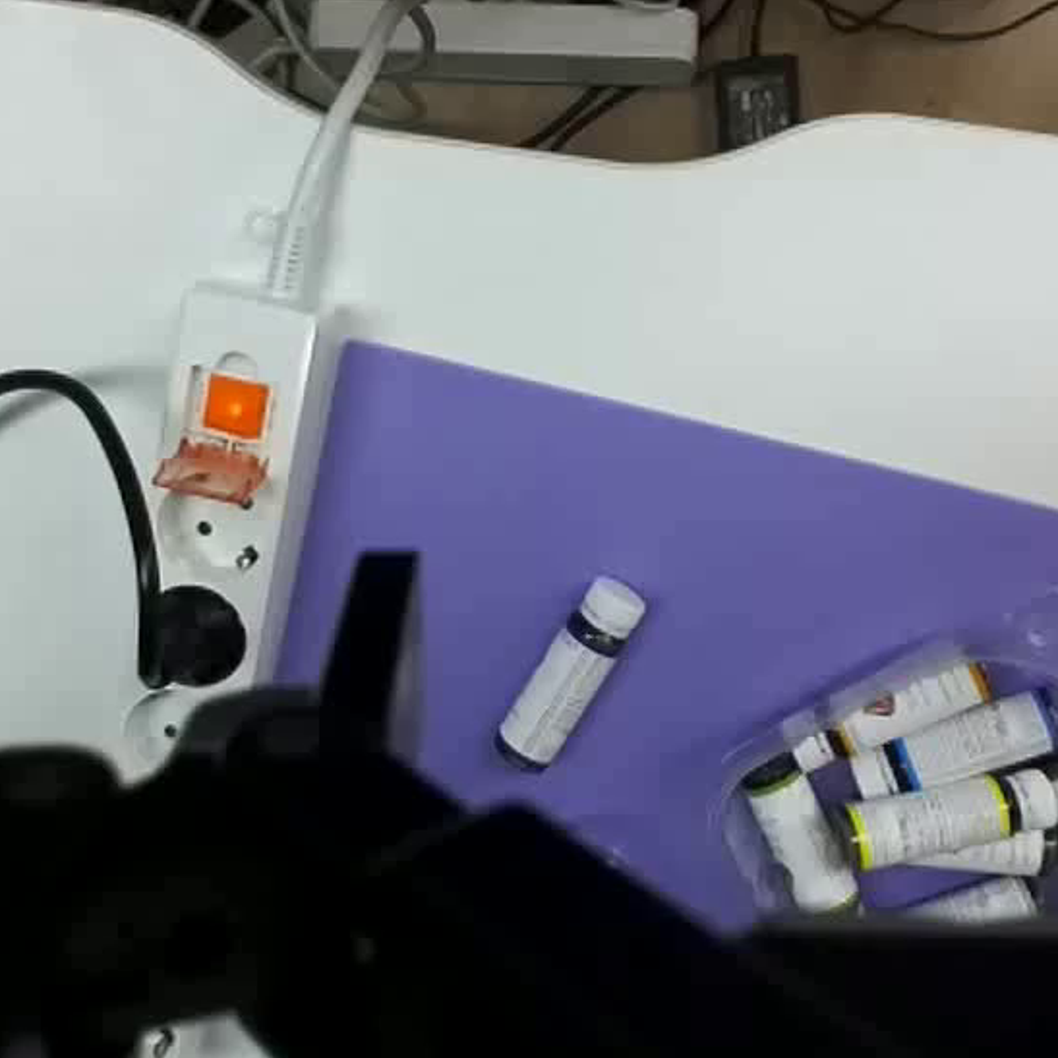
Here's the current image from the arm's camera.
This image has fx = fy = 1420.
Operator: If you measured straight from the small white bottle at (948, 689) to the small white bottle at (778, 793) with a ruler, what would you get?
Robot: Around 7.5 centimeters, point to point.
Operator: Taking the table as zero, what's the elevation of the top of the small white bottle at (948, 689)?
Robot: It reaches 3.1 centimeters.
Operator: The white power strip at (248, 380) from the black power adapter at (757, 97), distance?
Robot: 88.6 centimeters
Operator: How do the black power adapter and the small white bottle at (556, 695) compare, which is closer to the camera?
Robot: The small white bottle sits closer.
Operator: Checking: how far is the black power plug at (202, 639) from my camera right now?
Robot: 51.0 centimeters from the camera.
